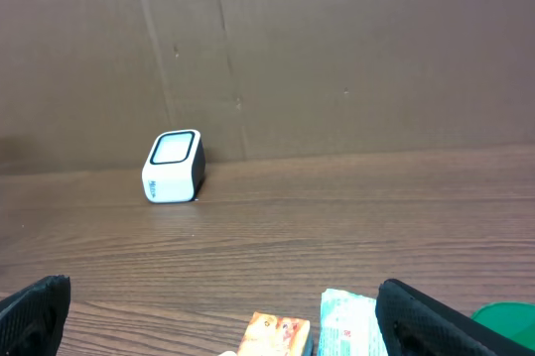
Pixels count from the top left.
What up/down adjustment of the end effector, in its own frame, centers it on the orange packet @ 277,333?
(A) down by 15.3 centimeters
(B) up by 15.3 centimeters
Answer: A
I need to center on the orange packet @ 277,333. Shift left or right?
(A) left
(B) right
Answer: B
Moving forward 23 centimeters along where it's aimed, does the hand stay short of the scanner @ 174,165?
(A) No
(B) Yes
Answer: B
what is distance of the orange packet @ 277,333 to the camera
(A) 52.8 centimeters
(B) 26.0 centimeters
(C) 37.1 centimeters
(D) 75.3 centimeters
Answer: B
